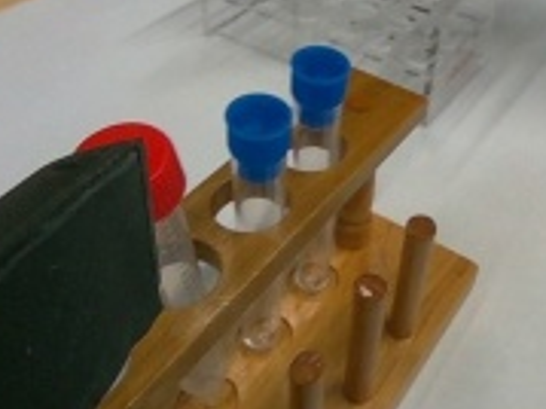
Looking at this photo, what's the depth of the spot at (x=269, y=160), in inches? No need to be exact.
about 7 inches

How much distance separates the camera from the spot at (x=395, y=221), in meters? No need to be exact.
about 0.30 meters

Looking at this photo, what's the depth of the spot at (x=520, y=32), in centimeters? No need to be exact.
about 41 centimeters

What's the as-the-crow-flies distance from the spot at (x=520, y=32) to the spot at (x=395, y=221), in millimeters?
about 195 millimeters

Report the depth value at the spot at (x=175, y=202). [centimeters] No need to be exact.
about 14 centimeters

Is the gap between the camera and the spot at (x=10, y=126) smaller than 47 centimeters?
yes

